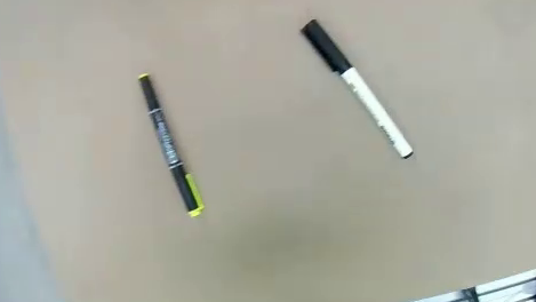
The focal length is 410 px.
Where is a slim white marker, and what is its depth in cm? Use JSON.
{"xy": [324, 44], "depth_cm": 31.2}
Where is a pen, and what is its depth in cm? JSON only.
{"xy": [183, 179], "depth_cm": 35.1}
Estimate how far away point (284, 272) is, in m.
0.377
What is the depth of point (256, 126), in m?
0.342
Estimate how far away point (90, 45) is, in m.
0.329
